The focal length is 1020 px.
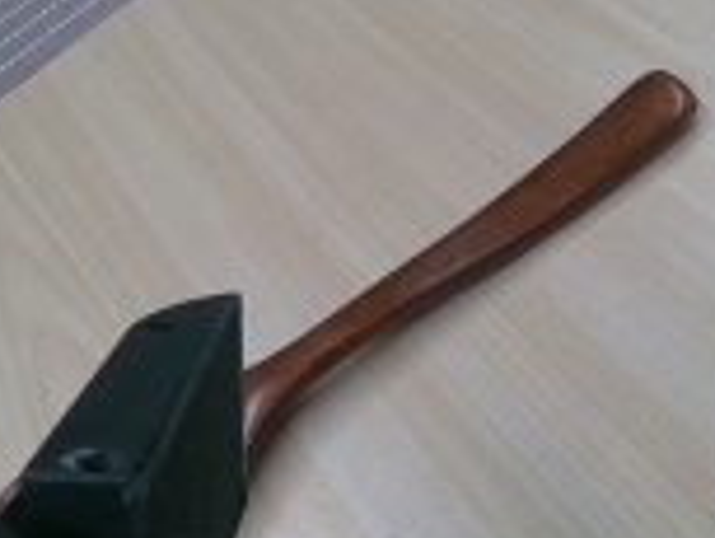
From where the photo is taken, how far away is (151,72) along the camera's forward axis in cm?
30.3

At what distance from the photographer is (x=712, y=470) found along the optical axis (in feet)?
0.573

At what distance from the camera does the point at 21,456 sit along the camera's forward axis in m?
0.238

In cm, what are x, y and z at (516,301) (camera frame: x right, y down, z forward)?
(3.3, 0.7, 20.9)

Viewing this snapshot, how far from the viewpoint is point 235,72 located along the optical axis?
28.7 centimetres

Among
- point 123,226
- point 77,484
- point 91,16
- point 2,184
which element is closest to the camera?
point 77,484

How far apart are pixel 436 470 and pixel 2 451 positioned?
0.357 feet

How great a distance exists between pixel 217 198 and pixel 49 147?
2.77 inches

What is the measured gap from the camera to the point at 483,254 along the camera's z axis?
211 millimetres

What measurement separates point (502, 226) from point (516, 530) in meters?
0.064

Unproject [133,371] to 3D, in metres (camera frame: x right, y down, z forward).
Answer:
(-0.019, 0.009, 0.089)

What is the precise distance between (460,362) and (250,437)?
45 mm

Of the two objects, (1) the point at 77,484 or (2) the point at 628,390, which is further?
(2) the point at 628,390

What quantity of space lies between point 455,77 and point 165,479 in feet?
0.628

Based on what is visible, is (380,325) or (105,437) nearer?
(105,437)

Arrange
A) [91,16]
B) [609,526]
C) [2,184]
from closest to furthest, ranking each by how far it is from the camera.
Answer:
[609,526] < [2,184] < [91,16]

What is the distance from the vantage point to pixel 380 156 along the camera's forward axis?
0.811 ft

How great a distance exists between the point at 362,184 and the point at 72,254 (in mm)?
82

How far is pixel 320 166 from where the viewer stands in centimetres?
25.3

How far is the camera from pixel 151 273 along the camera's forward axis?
0.837 feet

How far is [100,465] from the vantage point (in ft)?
0.244

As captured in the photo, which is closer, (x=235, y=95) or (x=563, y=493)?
(x=563, y=493)

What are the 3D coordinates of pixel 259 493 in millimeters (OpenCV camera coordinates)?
(-20, 46, 208)
